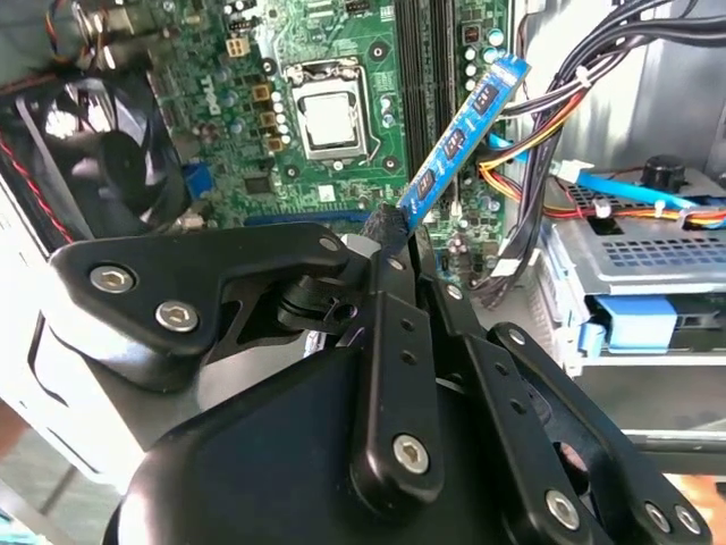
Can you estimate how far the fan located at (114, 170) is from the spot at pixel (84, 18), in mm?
87 millimeters
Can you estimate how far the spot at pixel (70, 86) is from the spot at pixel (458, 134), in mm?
193 millimeters
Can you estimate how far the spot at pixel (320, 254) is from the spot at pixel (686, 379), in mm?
274 millimeters
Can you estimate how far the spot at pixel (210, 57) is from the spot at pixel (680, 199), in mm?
306 millimeters
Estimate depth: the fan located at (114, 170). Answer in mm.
236 millimeters
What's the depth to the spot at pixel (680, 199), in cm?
25.5 centimeters
